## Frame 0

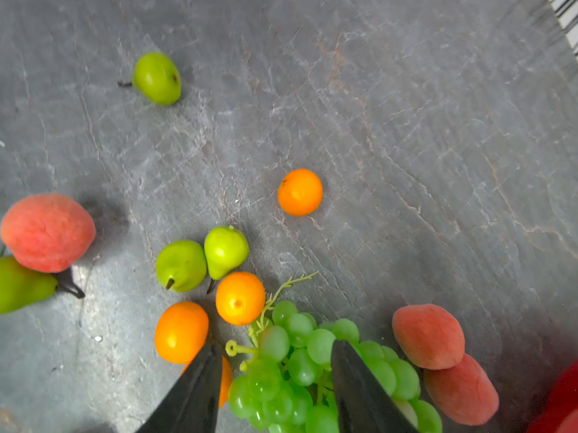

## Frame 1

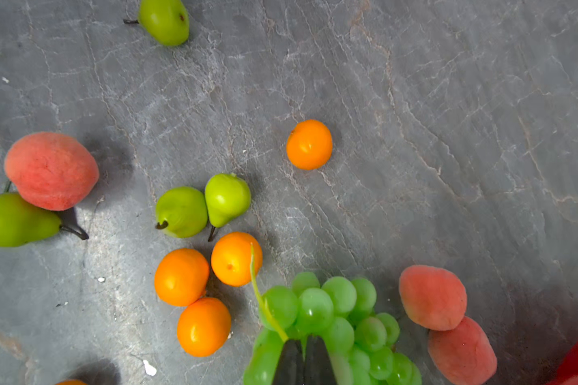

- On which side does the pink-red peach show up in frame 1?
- Left
